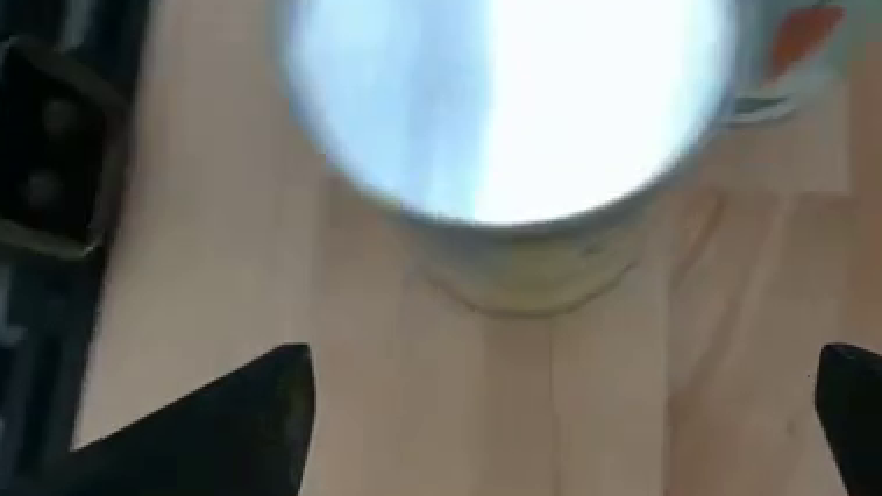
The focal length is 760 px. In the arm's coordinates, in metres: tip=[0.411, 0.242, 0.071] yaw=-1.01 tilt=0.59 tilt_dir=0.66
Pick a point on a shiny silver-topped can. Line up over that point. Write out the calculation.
Shiny silver-topped can: pixel (510, 33)
Spot straight below the gripper: (570, 391)
Gap right in the picture ≈ -0.009 m
Gap up in the picture ≈ 0.047 m
Picture right, in the arm's axes = (cos(yaw), sin(yaw)) = (cos(-1.01), sin(-1.01)) = (0.532, -0.847)
Picture up, in the arm's axes = (-sin(yaw), cos(yaw)) = (0.847, 0.532)
Move = gap right * picture right + gap up * picture up = -0.009 * (0.532, -0.847) + 0.047 * (0.847, 0.532) = (0.035, 0.033) m
New position = tip + move = (0.411, 0.242) + (0.035, 0.033) = (0.446, 0.275) m
Length of the move = sqrt(0.035^2 + 0.033^2) = 0.048 m
Lined up before moving (within 0.02 m)? 0.048 >= 0.02, so no
